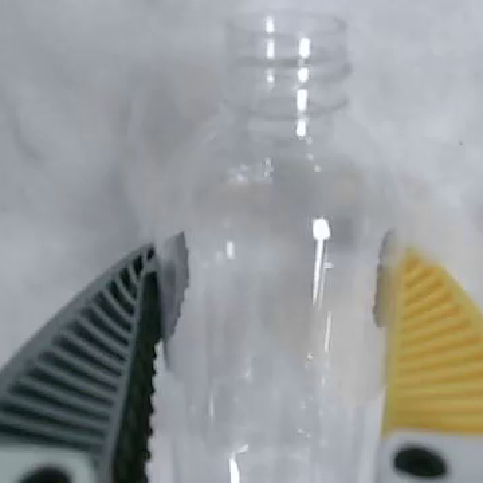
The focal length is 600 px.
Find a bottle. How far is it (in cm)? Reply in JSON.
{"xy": [282, 200], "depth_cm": 13.2}
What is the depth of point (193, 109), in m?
0.124
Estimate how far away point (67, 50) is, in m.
0.116
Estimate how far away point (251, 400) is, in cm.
13.5
